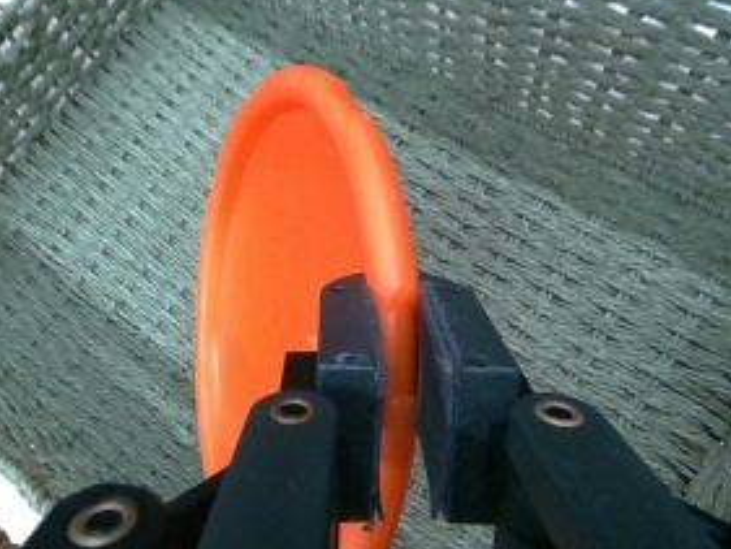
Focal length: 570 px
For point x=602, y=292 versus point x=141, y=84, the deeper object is point x=141, y=84.
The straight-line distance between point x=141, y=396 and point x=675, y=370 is 23.7 centimetres.
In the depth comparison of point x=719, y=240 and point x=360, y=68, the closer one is point x=719, y=240.
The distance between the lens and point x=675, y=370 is 23.9 centimetres.
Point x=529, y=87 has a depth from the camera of 25.8 centimetres.
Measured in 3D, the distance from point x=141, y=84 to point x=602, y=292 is 27.2 centimetres.
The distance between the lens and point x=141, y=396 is 26.6 centimetres.
